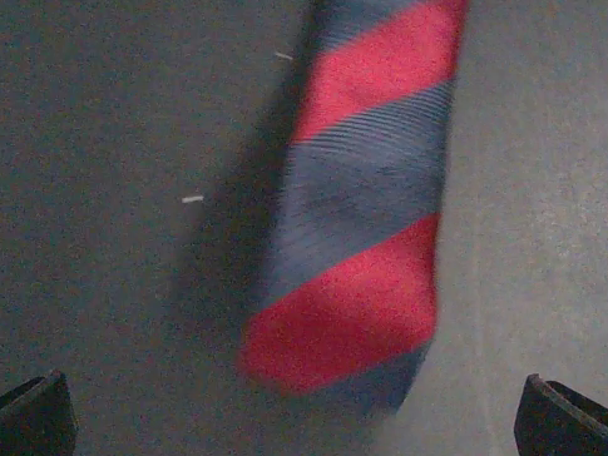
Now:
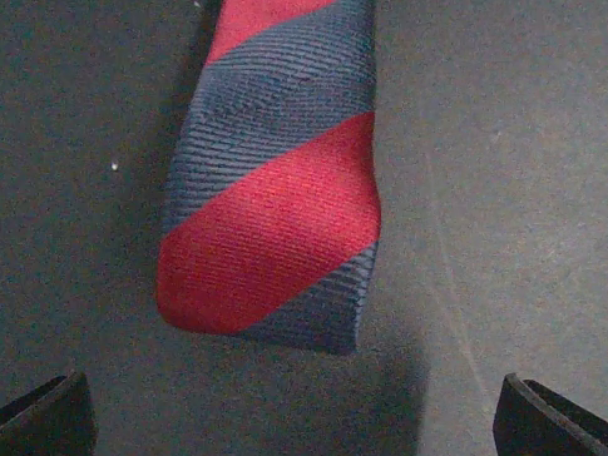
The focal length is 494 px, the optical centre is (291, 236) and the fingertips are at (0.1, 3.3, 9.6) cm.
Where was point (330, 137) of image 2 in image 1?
[402, 236]
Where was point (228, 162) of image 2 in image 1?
[315, 254]
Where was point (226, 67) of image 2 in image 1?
[316, 148]
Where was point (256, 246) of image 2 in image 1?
[330, 328]
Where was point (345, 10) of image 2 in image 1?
[427, 102]
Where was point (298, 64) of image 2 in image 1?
[381, 156]
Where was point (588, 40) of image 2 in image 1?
out of view
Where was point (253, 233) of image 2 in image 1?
[329, 318]
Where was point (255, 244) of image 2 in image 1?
[329, 327]
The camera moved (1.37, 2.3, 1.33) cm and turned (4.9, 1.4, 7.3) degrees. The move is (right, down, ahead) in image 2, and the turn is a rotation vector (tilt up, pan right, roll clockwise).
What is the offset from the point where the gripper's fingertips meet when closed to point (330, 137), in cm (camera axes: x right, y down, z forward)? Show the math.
Match in image 1: (402, 236)
Lens distortion: small
With the camera's turn undone = (402, 236) rotated by (-4.9, -1.4, -7.3) degrees = (391, 265)
Parallax in y = 265 - 137 = 128 px
Pixels from centre = 265 - 236 = 29 px
Depth = (focal length * move down - pixels from centre * move ahead) / parallax = (494 * 2.3 - 29 * 1.33) / 128 = (1136.2 - 38.57) / 128 = 1097.63 / 128 = 8.6 cm
Right of the camera = (x - centre x) * depth / focal length = (330 - 291) * 8.6 / 494 = 0.7 cm
Down from the camera = (y - centre y) * depth / focal length = (137 - 236) * 8.6 / 494 = -1.7 cm
Offset = (right, down, depth) - fingertips = (0.7, -1.7, 8.6) - (0.1, 3.3, 9.6) = (0.6, -5.0, -1.0) cm
Between the fingers? no
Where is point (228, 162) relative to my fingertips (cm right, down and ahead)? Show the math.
Match in image 1: (315, 254)
Lens distortion: small
With the camera's turn undone = (315, 254) rotated by (-4.9, -1.4, -7.3) degrees = (308, 294)
Parallax in y = 294 - 162 = 132 px
Pixels from centre = 294 - 236 = 58 px
Depth = (focal length * move down - pixels from centre * move ahead) / parallax = (494 * 2.3 - 58 * 1.33) / 132 = (1136.2 - 77.14) / 132 = 1059.06 / 132 = 8.0 cm
Right of the camera = (x - centre x) * depth / focal length = (228 - 291) * 8.0 / 494 = -1.0 cm
Down from the camera = (y - centre y) * depth / focal length = (162 - 236) * 8.0 / 494 = -1.2 cm
Offset = (right, down, depth) - fingertips = (-1.0, -1.2, 8.0) - (0.1, 3.3, 9.6) = (-1.1, -4.5, -1.6) cm
Between the fingers? no
